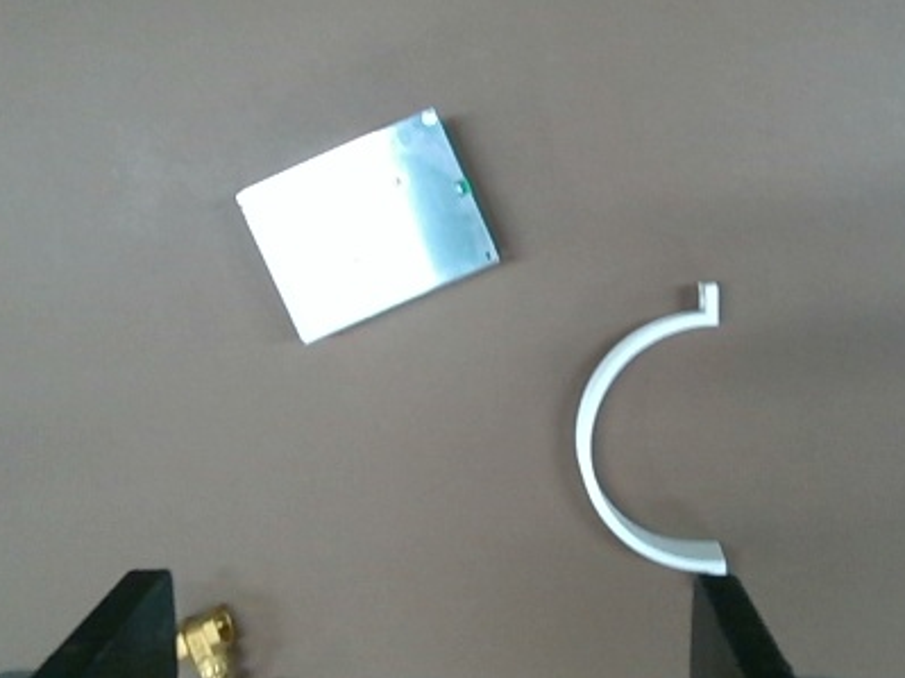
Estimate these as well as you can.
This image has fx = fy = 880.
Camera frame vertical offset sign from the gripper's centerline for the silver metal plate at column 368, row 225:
Up.
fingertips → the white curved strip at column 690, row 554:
17.3 in.
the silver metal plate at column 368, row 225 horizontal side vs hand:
Left.
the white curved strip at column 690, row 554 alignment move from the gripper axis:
Right by 5.5 in / down by 5.6 in.
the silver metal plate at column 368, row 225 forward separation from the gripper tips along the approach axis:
14.5 in.
